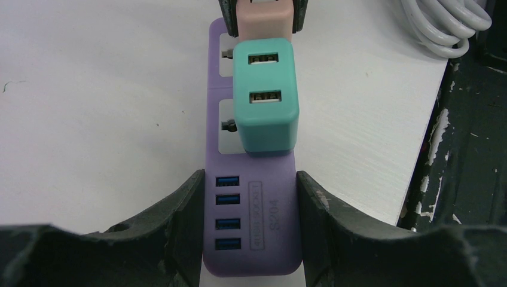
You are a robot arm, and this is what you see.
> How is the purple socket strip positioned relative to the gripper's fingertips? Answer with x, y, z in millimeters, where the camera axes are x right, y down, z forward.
(0, 29, -27)
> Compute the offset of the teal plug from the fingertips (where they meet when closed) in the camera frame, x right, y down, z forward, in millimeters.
(6, -34, -51)
